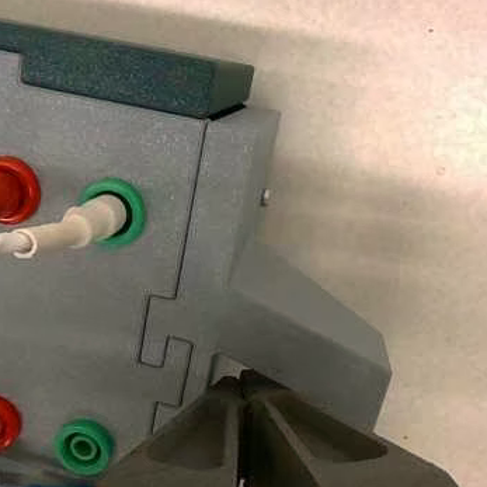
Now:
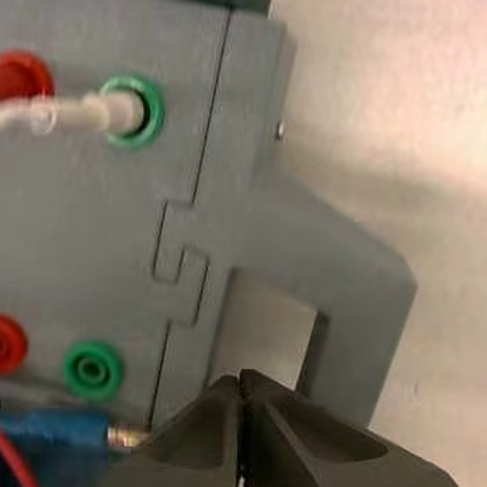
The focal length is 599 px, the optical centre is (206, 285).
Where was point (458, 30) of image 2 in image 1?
[435, 96]
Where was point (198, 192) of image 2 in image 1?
[180, 286]
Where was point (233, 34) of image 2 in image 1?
[210, 140]
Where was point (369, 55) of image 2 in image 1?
[350, 120]
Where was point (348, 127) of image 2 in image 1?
[332, 187]
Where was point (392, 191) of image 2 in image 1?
[375, 248]
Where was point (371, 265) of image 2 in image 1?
[346, 353]
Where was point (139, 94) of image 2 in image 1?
[121, 198]
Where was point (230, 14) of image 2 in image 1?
[207, 123]
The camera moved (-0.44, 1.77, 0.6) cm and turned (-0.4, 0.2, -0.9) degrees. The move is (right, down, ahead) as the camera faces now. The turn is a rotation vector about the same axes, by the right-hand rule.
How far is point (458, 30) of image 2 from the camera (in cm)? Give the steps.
Match in image 1: (435, 96)
Lens distortion: small
Corrected for the turn = (435, 96) rotated by (0.4, -0.2, 0.9) degrees = (436, 95)
Disparity in y = 95 - 30 = 65 px
Pixels from centre = 95 - 285 = -190 px
Depth = (focal length * move down - pixels from centre * move ahead) / disparity = (599 * 1.77 - (-190) * 0.6) / 65 = (1060.23 - (-114)) / 65 = 1174.23 / 65 = 18.1 cm
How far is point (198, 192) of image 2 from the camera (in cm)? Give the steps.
Match in image 1: (180, 286)
Lens distortion: small
Corrected for the turn = (180, 286) rotated by (0.4, -0.2, 0.9) degrees = (178, 281)
Disparity in y = 281 - 192 = 89 px
Pixels from centre = 281 - 285 = -4 px
Depth = (focal length * move down - pixels from centre * move ahead) / disparity = (599 * 1.77 - (-4) * 0.6) / 89 = (1060.23 - (-2.4)) / 89 = 1062.63 / 89 = 11.9 cm
